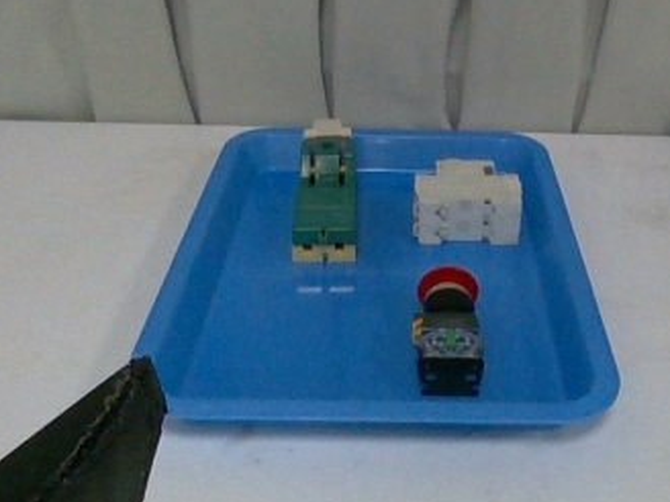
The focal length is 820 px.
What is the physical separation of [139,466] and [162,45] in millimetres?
651

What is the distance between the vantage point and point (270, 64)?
0.707 meters

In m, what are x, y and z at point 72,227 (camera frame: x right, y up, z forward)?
(-0.196, 0.019, 0.630)

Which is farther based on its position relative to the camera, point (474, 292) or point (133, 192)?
point (133, 192)

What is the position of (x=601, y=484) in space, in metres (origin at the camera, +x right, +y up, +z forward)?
(0.136, -0.119, 0.413)

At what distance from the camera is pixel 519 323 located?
0.516 metres

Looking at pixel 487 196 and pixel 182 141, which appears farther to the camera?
pixel 182 141

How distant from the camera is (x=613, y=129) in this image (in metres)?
0.730

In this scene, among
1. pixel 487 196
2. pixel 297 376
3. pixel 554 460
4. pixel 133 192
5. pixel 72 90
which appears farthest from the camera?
pixel 72 90

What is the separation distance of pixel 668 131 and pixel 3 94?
612mm

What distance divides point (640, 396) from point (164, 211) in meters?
0.376

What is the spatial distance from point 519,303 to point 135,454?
1.510 ft

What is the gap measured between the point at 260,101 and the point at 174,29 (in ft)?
0.313

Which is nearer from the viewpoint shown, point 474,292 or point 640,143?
point 474,292

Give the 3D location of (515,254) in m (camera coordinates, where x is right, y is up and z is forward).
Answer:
(0.130, -0.002, 0.578)

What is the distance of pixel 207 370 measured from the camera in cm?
49.3

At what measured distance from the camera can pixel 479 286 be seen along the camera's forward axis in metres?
0.550

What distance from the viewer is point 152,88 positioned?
733mm

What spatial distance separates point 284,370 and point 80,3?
383 mm

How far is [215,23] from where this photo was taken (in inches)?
26.98

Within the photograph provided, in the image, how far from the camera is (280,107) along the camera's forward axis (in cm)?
73.7

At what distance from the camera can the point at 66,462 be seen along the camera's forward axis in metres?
0.082

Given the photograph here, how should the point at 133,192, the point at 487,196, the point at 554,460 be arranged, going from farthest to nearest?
the point at 133,192 > the point at 487,196 > the point at 554,460
